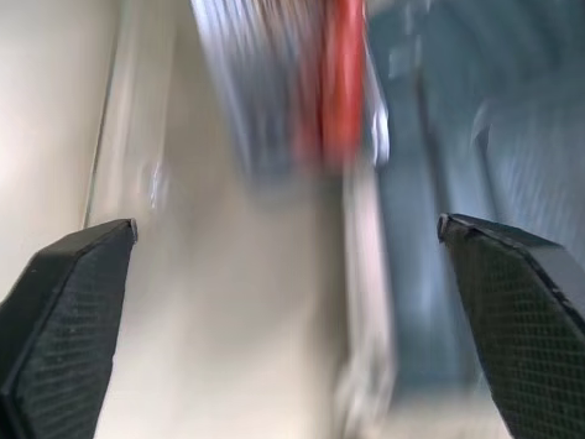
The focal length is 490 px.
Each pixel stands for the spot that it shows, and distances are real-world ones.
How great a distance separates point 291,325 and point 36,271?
0.640 ft

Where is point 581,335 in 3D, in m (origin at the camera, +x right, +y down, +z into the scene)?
(0.036, 0.015, 0.063)

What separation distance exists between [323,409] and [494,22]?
9.90 inches

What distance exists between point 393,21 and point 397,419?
243 mm

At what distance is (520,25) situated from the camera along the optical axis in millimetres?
292

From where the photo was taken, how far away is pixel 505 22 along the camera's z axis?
299 mm

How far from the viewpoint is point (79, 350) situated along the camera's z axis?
0.07 m

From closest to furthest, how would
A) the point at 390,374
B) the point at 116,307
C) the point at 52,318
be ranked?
the point at 52,318
the point at 116,307
the point at 390,374

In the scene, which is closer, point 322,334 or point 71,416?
point 71,416

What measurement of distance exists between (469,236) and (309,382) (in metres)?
0.18

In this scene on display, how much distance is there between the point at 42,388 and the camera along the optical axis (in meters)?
0.06

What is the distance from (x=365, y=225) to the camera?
27.1cm

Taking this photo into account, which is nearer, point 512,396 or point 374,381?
point 512,396

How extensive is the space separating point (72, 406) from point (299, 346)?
195mm

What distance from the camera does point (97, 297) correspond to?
0.261 feet

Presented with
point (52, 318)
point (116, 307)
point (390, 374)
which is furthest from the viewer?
point (390, 374)

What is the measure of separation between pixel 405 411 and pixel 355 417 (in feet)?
0.09

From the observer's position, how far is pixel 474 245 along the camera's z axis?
0.300 ft

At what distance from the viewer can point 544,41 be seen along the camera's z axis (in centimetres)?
27.9

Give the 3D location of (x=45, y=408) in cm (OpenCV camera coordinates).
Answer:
(-3.2, 2.4, 6.2)

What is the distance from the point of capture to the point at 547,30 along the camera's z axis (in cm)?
27.5

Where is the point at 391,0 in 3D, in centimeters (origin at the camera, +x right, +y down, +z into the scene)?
(6.4, -14.1, 31.0)

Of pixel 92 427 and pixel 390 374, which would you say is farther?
pixel 390 374
